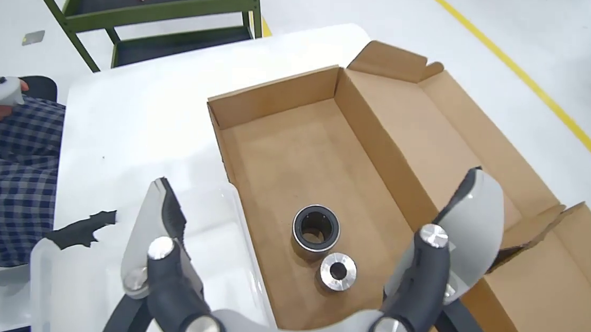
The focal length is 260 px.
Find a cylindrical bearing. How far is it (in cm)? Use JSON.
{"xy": [315, 228], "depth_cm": 30.8}
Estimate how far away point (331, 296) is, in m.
0.29
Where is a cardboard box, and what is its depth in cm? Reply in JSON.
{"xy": [377, 140], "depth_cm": 35.8}
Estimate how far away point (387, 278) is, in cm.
30.6
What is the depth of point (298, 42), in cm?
51.5
